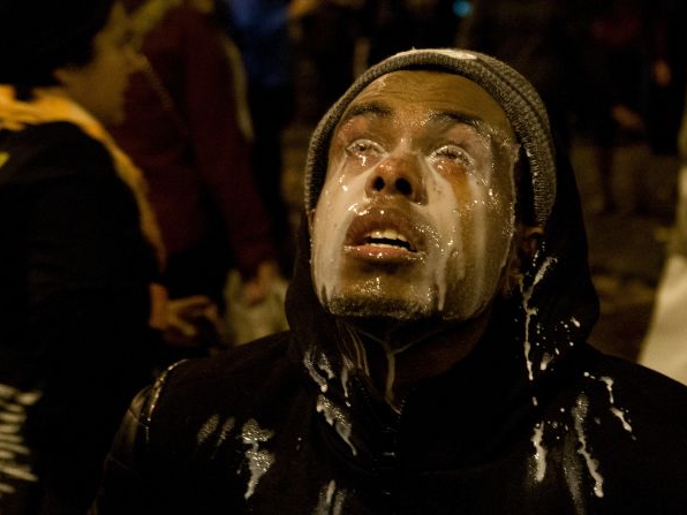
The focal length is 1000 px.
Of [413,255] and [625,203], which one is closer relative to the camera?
[413,255]

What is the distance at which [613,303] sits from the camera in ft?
21.0

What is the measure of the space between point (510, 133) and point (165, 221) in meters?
2.01

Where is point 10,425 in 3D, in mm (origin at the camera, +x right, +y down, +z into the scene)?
(-757, 383, 2271)

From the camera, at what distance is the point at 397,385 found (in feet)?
5.89

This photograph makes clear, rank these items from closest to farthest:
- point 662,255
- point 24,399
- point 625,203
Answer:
point 24,399
point 662,255
point 625,203

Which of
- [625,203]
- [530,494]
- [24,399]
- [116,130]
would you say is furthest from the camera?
[625,203]

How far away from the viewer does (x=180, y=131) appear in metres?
3.65

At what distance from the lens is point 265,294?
3.95m

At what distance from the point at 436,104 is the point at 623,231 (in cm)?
650

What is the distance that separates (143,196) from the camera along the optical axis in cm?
268

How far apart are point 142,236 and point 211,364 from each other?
669 millimetres

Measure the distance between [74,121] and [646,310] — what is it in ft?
14.9

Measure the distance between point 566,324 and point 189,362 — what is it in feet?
2.52

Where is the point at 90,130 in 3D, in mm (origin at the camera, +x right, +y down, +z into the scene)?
(-650, -326, 2565)

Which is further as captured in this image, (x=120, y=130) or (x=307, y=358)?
(x=120, y=130)

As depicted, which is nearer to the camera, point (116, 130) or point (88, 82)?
point (88, 82)

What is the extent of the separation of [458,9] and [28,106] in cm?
635

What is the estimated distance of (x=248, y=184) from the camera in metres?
3.82

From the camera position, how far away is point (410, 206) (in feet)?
5.68

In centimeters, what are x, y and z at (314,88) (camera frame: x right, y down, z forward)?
(-36, -210, 1237)

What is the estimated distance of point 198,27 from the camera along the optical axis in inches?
143

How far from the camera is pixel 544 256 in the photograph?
1849mm
